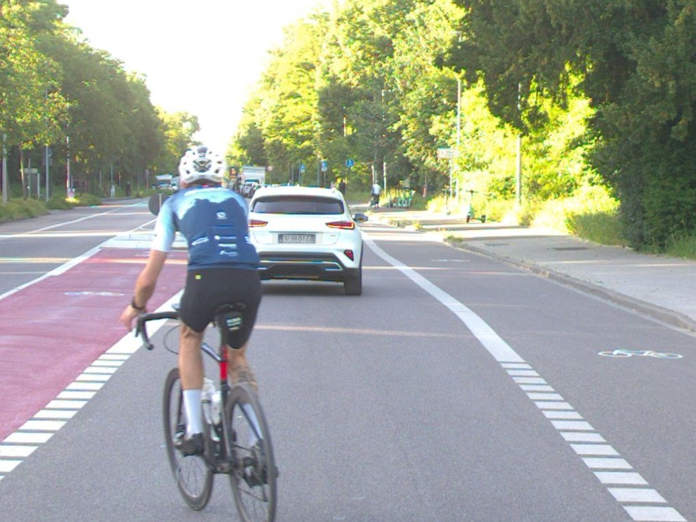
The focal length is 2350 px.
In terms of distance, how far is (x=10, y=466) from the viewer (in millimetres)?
12719

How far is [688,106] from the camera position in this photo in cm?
4394

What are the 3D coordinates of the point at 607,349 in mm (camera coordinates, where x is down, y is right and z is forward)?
(845, 2507, 22695)

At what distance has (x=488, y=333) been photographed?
24617 millimetres

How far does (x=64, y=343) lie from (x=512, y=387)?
16.5 feet

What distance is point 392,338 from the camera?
2329 centimetres

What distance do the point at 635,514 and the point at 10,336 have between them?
37.8 feet

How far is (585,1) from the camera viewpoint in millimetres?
44118

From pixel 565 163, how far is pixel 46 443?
64517mm

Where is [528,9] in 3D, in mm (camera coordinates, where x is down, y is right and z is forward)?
(-5044, 3641, 47512)

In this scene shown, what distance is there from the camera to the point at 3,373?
722 inches

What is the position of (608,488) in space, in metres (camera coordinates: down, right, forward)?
(1.18, 1.36, 12.29)

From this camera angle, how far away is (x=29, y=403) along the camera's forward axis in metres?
16.0

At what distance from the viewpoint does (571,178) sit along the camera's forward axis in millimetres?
77342

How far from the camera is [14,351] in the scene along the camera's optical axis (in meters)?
20.5
